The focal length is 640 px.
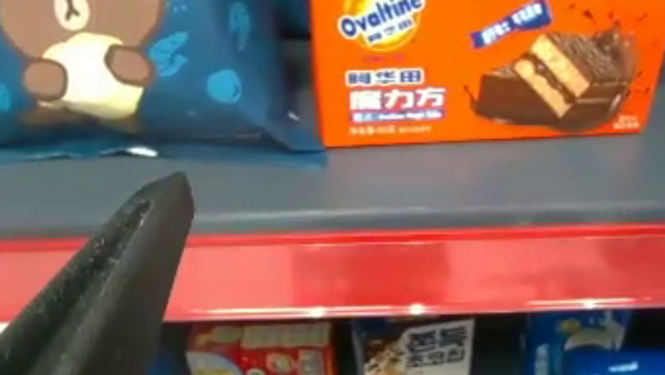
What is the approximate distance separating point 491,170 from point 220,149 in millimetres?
136

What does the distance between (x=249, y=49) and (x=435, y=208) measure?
0.116 meters

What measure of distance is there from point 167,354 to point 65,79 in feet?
1.224

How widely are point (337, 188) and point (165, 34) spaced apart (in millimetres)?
104

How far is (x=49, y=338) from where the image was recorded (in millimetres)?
88

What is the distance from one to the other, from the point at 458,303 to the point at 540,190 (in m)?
0.068

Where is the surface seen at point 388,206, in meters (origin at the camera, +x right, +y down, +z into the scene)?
(0.027, 0.009, 0.302)

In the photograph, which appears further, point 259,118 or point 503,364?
point 503,364

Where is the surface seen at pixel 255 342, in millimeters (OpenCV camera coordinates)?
(-71, 147, 609)

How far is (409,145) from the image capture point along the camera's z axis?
342 millimetres

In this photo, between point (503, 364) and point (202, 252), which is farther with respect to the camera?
point (503, 364)

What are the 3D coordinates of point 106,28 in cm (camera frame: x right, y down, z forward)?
(-9.9, -7.0, 30.2)

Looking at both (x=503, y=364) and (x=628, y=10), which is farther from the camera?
(x=503, y=364)

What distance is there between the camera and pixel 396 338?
1.753ft

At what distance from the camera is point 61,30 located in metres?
0.304

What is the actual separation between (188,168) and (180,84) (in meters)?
0.045

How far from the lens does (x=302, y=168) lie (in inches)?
12.90

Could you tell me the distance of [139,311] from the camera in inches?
4.03

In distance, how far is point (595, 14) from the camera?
0.302 metres

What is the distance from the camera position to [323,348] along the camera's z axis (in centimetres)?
60.6

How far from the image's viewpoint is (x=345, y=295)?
0.301 metres
